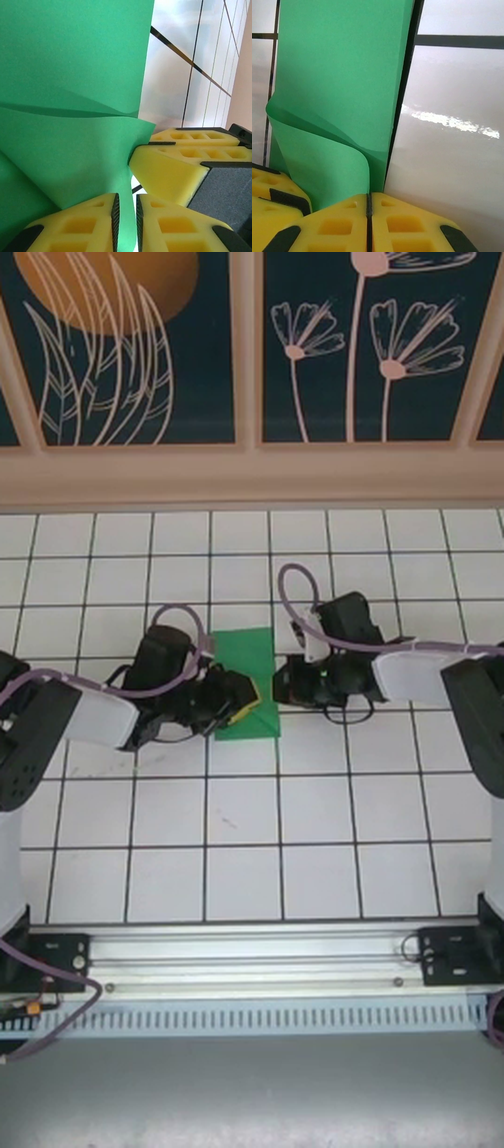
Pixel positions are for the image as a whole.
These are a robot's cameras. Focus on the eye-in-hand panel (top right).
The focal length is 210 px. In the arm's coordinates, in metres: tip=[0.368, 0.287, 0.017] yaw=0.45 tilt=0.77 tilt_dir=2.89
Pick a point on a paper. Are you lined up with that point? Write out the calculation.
Paper: at (344, 78)
Where the gripper would land if it went straight down: (375, 202)
Error right in the picture ~ -0.012 m
Error up in the picture ~ 0.058 m
Picture right, in the arm's axes = (cos(yaw), sin(yaw)) = (cos(0.45), sin(0.45)) = (0.900, 0.435)
Picture up, in the arm's axes = (-sin(yaw), cos(yaw)) = (-0.435, 0.900)
Move = error right * picture right + error up * picture up = -0.012 * (0.900, 0.435) + 0.058 * (-0.435, 0.900) = (-0.036, 0.047) m
Target = tip + move = (0.368, 0.287) + (-0.036, 0.047) = (0.332, 0.334) m
Distance to move = sqrt((-0.036)**2 + 0.047**2) = 0.059 m
Lined up (within 0.02 m)? 0.059 >= 0.02, so no
